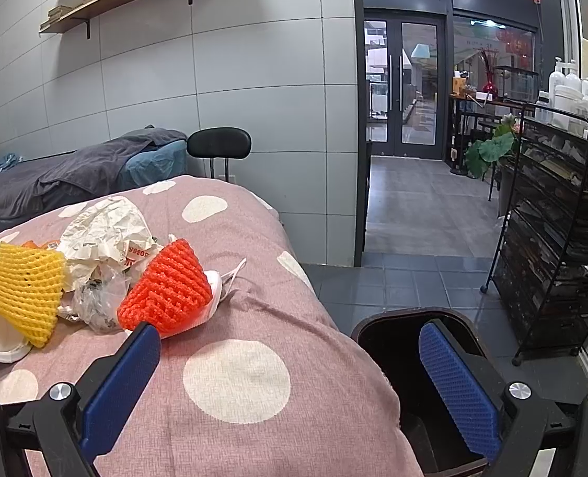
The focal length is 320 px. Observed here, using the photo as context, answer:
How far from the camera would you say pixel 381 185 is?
127.42 inches

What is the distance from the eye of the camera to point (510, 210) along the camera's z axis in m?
1.15

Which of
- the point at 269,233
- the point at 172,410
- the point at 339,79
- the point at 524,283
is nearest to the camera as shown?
the point at 172,410

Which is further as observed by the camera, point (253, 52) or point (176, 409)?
point (253, 52)

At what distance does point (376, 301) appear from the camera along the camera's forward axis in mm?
1357

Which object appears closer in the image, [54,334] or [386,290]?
[54,334]

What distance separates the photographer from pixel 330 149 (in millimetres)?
1366

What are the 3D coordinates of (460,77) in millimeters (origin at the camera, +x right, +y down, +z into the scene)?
(2229, -2143, 3480)

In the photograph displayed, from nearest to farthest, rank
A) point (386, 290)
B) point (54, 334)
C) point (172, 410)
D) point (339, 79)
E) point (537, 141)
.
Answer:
point (172, 410), point (54, 334), point (537, 141), point (339, 79), point (386, 290)

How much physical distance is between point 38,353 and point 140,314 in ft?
0.45

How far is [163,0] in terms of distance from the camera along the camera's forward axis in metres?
1.14

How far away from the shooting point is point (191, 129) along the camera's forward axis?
143.7cm

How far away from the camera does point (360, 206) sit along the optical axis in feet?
4.80

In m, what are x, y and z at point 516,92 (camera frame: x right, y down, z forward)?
(3.126, -2.040, 3.372)

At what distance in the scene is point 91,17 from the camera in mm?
1185

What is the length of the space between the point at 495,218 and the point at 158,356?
292.2 cm

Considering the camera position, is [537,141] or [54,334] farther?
[537,141]

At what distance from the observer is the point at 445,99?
3.77m

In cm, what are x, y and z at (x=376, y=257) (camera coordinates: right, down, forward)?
(44.5, 10.0, 169.4)

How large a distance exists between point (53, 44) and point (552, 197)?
265.2cm

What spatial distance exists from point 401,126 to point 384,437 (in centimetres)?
454.9

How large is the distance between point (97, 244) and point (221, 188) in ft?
0.90

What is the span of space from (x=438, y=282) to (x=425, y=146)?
10.909 ft
